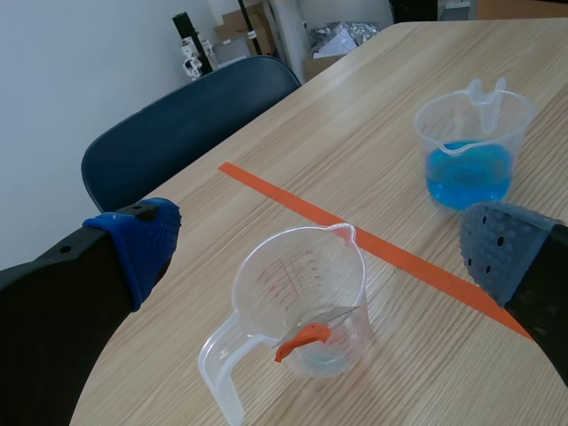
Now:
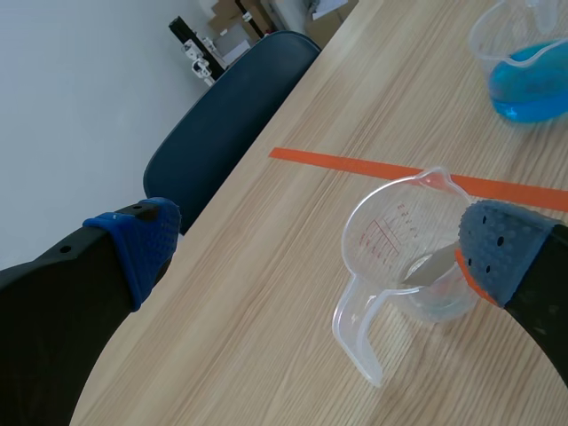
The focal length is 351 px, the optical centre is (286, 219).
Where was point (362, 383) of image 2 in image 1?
[222, 422]
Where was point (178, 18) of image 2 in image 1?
[184, 13]
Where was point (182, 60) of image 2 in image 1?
[176, 54]
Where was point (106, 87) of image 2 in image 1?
[88, 53]
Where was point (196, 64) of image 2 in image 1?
[189, 62]
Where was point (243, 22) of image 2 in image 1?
[247, 38]
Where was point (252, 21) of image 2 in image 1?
[255, 40]
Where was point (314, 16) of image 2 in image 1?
[315, 55]
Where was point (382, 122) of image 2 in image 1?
[330, 169]
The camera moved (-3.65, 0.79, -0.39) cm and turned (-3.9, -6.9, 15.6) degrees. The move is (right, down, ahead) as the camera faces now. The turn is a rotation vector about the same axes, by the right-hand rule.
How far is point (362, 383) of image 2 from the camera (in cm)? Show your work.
Same point in image 1: (222, 422)
Lens distortion: small
With the camera's turn undone = (222, 422) rotated by (3.9, 6.9, -15.6) degrees = (317, 394)
Shift in x = 317 - 362 = -45 px
Pixels from centre = 317 - 286 = 31 px
Depth = (focal length · move right - pixels from centre · move ahead) / shift = (351 · (-3.65) - 31 · (-0.39)) / (-45) = (-1281.15 - (-12.09)) / (-45) = -1269.06 / (-45) = 28.2 cm
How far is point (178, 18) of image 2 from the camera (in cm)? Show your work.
Same point in image 1: (184, 13)
Lens distortion: small
With the camera's turn undone = (184, 13) rotated by (3.9, 6.9, -15.6) degrees = (171, 18)
Shift in x = 171 - 178 = -7 px, too small to triangulate
Depth ≈ 160.3 cm
